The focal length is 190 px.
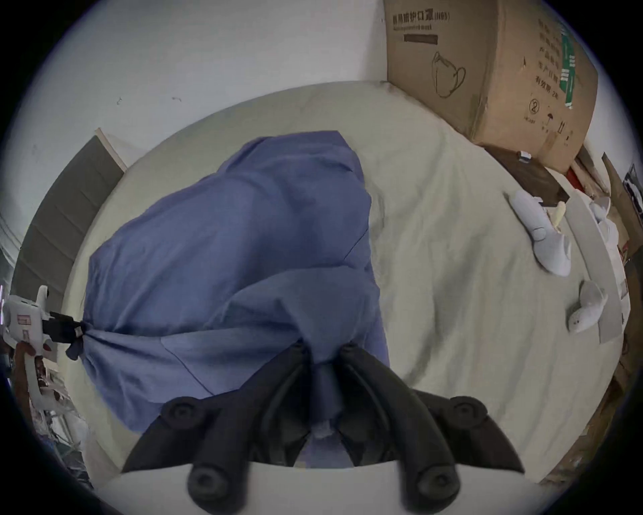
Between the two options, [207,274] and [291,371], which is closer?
[291,371]

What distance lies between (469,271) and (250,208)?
0.718ft

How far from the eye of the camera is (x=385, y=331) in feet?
0.421

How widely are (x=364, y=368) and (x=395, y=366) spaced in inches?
2.45

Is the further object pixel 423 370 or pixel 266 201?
pixel 266 201

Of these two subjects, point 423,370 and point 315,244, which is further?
point 315,244

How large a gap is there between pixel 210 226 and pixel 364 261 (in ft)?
0.520

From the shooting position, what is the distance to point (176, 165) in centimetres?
34.8

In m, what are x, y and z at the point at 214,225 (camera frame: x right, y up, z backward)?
(-0.112, 0.034, -0.177)

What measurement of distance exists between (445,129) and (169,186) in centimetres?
57.9

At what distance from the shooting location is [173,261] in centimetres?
16.9

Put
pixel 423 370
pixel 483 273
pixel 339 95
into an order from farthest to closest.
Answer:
pixel 339 95
pixel 483 273
pixel 423 370

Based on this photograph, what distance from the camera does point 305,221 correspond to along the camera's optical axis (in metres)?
0.169

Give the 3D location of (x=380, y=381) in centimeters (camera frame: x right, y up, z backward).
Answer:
(2.3, -4.8, -6.2)

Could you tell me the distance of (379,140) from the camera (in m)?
0.252

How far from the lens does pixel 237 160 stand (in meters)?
0.215

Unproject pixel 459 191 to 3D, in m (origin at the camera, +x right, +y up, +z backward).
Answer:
(0.170, 0.081, -0.185)

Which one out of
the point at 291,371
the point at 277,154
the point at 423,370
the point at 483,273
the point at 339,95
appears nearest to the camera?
the point at 291,371

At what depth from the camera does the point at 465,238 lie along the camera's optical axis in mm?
155

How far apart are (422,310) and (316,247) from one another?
0.100 meters

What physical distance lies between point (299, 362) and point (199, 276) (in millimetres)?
139

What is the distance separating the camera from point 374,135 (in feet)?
0.859

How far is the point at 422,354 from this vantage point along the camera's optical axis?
11.6cm
